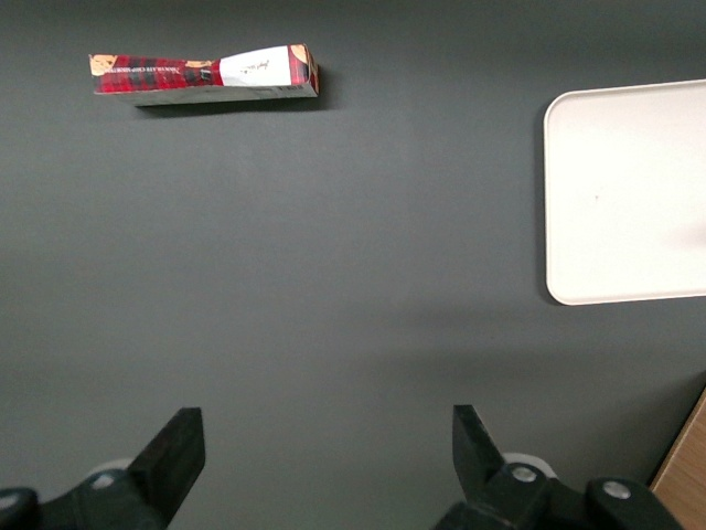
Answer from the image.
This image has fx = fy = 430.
How far is the box at 204,75 from where the picture was taken (millimeters)? Just the number. Answer: 449
How far is the tray at 596,221 from where the picture was taken (millimeters)? Just the number. Answer: 540
How far is point 134,226 from where the picture was taken (millimeters)? Just the number. Answer: 565
How far is point 366,179 from where the picture was taken (millimeters)? Just the number. Answer: 545
How far is point 585,119 from where the picture was taken (millimeters)? Just the number. Answer: 522
